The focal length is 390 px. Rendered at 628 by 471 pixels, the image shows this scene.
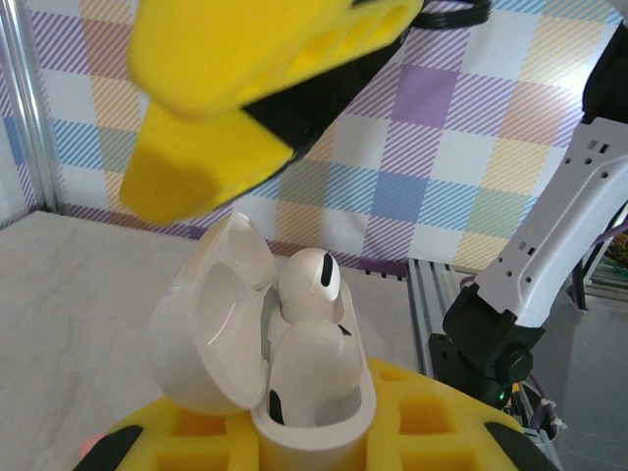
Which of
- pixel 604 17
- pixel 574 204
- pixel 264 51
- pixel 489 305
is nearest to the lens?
pixel 264 51

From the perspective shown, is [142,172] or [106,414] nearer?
[142,172]

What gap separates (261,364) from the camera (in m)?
0.065

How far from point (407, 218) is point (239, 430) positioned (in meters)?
0.685

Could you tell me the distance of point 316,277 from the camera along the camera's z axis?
8.2 cm

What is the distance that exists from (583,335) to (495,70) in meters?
0.433

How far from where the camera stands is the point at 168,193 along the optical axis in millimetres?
117

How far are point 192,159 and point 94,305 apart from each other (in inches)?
19.53

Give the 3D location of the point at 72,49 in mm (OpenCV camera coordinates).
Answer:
(-404, -321, 652)

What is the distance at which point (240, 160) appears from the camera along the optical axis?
132mm

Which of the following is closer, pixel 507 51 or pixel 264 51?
pixel 264 51

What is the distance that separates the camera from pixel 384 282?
0.667 m

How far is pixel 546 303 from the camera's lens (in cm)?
36.2

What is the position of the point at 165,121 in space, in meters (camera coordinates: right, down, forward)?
(-0.046, -0.037, 0.123)

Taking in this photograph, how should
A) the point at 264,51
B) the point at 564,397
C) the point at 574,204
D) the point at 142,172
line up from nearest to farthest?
the point at 264,51
the point at 142,172
the point at 574,204
the point at 564,397

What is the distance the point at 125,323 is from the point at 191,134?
45.8cm

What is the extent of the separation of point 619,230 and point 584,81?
0.229 m

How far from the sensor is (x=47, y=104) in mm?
703

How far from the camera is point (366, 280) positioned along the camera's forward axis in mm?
667

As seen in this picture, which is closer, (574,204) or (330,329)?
(330,329)

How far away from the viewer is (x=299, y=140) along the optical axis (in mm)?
149

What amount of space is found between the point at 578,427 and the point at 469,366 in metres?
0.161

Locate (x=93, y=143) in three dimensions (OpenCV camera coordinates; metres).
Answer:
(-0.410, -0.178, 0.730)
